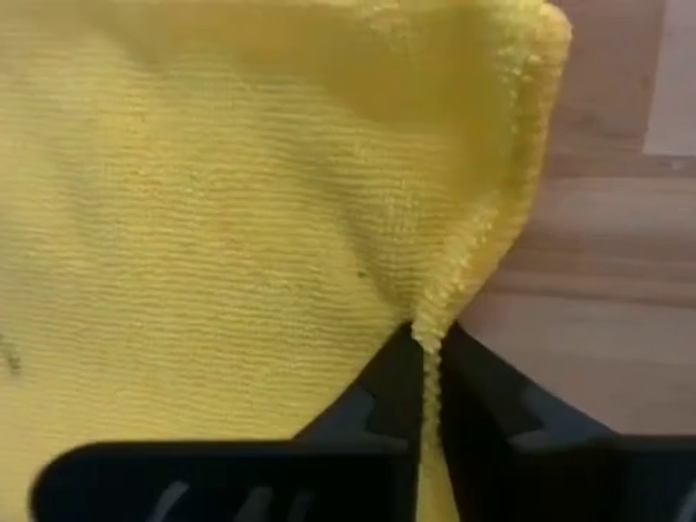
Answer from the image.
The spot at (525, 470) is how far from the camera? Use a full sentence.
The depth of the spot at (525, 470) is 0.051 metres.
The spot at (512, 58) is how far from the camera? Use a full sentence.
The depth of the spot at (512, 58) is 0.088 metres.
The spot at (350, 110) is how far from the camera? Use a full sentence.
The depth of the spot at (350, 110) is 0.103 metres.
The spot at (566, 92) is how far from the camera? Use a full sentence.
The depth of the spot at (566, 92) is 0.092 metres.
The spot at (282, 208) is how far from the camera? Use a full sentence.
The depth of the spot at (282, 208) is 0.112 metres.
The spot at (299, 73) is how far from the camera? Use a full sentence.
The depth of the spot at (299, 73) is 0.104 metres.
